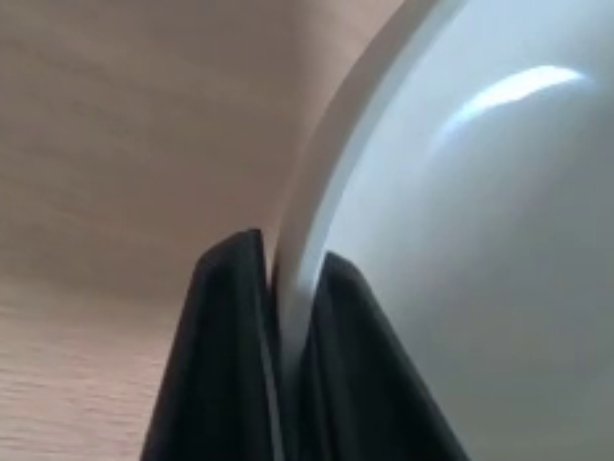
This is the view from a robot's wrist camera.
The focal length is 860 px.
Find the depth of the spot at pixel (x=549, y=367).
16.6 centimetres
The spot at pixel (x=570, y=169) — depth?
15.8 centimetres
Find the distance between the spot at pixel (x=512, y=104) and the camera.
14.8 centimetres
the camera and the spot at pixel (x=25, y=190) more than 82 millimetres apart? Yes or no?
Yes
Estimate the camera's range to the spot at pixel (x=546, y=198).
15.8 centimetres
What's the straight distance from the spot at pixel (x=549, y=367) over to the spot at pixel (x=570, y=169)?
3.7 centimetres
